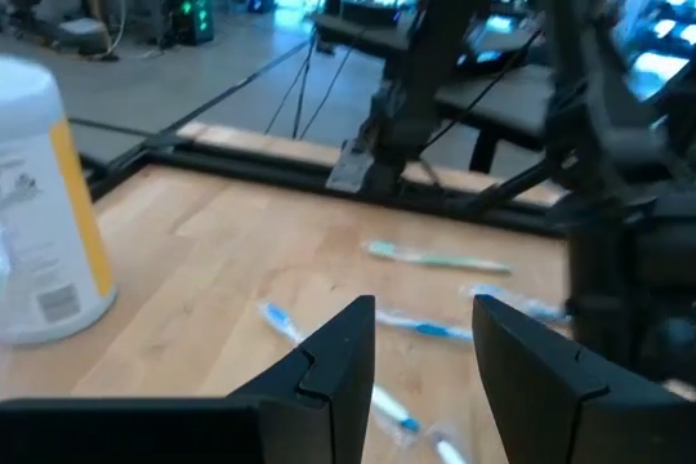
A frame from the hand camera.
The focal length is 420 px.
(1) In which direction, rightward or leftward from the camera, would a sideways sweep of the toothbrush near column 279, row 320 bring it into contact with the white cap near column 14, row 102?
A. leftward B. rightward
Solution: A
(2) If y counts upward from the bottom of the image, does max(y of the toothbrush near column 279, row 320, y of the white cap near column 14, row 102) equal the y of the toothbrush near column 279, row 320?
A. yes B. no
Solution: B
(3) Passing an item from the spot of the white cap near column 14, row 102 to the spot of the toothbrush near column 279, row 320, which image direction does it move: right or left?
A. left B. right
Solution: B
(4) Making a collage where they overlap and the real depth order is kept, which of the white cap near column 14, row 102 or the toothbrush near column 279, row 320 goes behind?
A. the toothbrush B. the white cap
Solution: A
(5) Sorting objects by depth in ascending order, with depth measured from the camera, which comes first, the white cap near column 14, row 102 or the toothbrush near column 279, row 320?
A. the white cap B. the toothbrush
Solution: A
